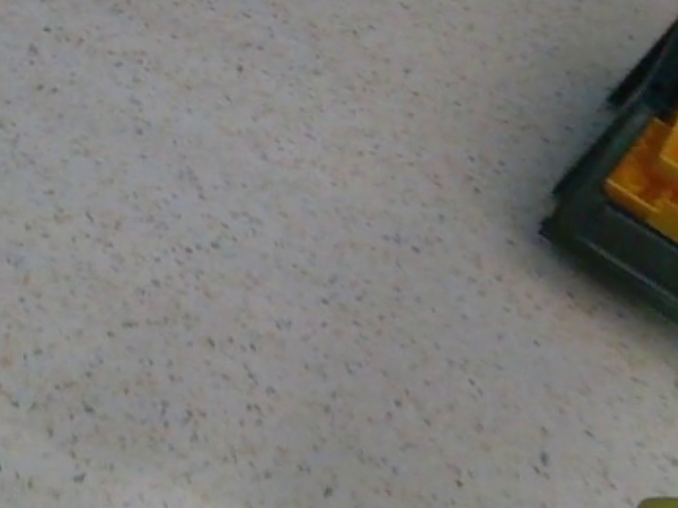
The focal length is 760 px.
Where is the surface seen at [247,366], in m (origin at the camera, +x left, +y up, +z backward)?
(0.037, -0.045, -0.303)

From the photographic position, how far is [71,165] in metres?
0.327

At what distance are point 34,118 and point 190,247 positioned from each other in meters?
0.097

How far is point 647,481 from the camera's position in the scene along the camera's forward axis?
0.333 meters

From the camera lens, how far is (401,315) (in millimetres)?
340

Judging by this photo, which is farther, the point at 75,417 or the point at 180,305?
the point at 180,305

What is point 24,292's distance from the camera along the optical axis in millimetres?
289

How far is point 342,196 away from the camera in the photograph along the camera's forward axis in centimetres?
36.5

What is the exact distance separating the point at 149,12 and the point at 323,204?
0.143 m

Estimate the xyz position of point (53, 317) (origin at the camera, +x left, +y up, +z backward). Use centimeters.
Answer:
(11.2, -2.5, -28.8)

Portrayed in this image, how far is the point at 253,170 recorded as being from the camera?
1.170ft

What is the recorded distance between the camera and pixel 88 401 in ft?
0.901

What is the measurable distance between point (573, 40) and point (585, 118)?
6.6cm

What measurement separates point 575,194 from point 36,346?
23.6 centimetres

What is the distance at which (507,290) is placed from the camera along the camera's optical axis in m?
0.366

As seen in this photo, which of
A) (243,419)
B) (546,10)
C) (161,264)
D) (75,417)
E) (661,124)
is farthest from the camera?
(546,10)

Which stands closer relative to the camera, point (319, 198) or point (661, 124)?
point (319, 198)

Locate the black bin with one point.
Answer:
(675, 288)
